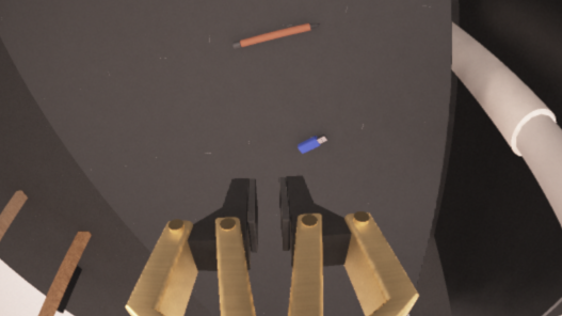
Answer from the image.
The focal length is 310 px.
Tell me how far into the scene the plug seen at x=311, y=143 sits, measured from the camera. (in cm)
Approximately 42.0 centimeters.

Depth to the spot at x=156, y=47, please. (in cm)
The camera is 35.1 centimeters from the spot at x=156, y=47.

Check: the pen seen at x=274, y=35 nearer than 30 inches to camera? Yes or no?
Yes.

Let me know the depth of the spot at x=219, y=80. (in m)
Close to 0.379 meters.

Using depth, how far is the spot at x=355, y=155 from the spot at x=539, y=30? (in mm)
My estimate is 491 millimeters.

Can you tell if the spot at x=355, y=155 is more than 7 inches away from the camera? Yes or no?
Yes.

